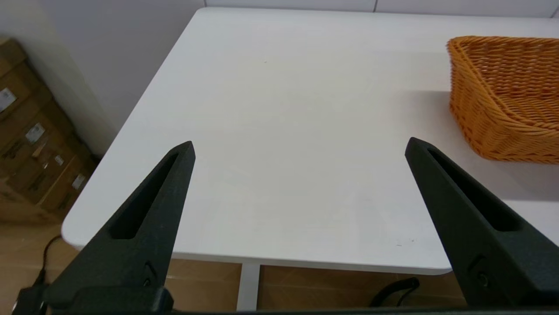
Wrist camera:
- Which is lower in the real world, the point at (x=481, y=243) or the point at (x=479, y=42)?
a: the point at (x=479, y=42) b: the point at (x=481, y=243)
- a
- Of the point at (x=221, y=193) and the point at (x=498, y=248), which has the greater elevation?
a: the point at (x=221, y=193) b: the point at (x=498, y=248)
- b
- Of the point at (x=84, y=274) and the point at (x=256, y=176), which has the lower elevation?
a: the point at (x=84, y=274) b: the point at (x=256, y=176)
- b
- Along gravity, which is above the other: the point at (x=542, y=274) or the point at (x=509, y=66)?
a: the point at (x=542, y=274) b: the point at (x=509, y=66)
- a
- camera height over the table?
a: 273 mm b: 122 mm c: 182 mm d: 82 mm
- a
